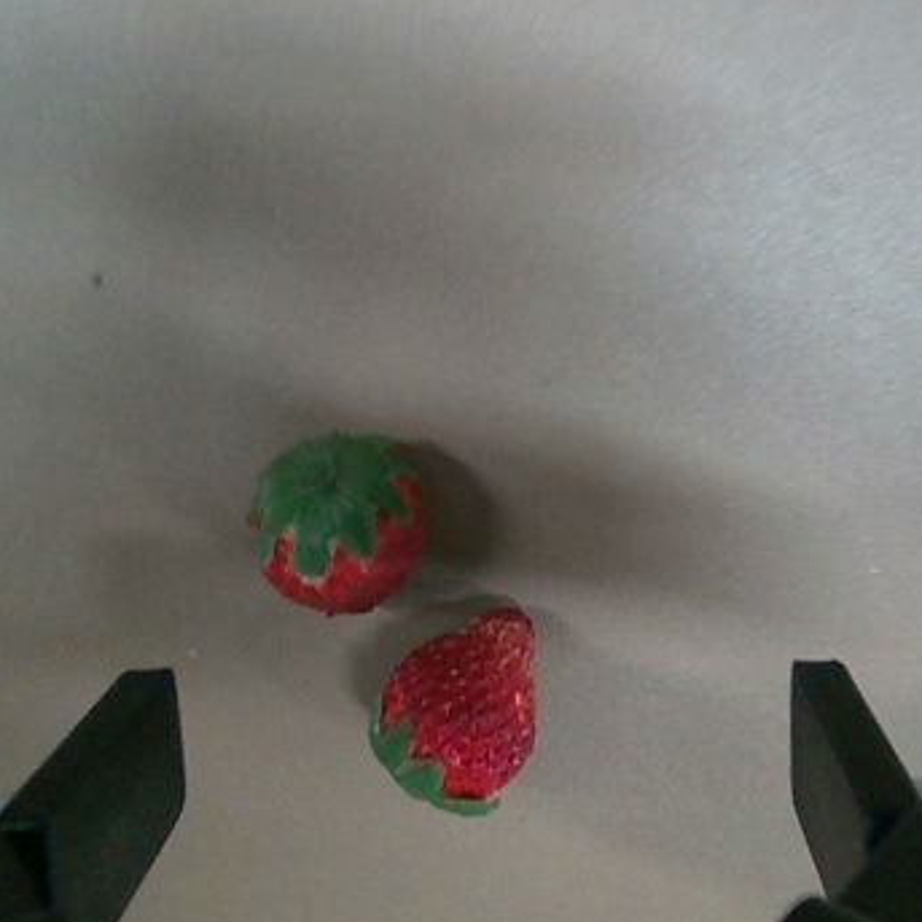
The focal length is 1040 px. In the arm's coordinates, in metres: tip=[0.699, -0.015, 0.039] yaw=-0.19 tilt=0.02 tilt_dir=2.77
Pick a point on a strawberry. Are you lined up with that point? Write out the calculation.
Strawberry: at (452, 719)
Going straight down, the gripper lands at: (504, 607)
Offset right in the image ≈ -0.008 m
Offset up in the image ≈ -0.014 m
Image right, in the arm's axes = (cos(yaw), sin(yaw)) = (cos(-0.19), sin(-0.19)) = (0.982, -0.189)
Image up, in the arm's axes = (-sin(yaw), cos(yaw)) = (0.189, 0.982)
Move = offset right · image right + offset up · image up = -0.008 · (0.982, -0.189) + (-0.014) · (0.189, 0.982) = (-0.011, -0.012) m
Goal = tip + move = (0.699, -0.015) + (-0.011, -0.012) = (0.688, -0.027) m
Length of the move = √((-0.011)² + (-0.012)²) = 0.016 m
Lined up (within 0.02 m)? 0.016 < 0.02, so yes
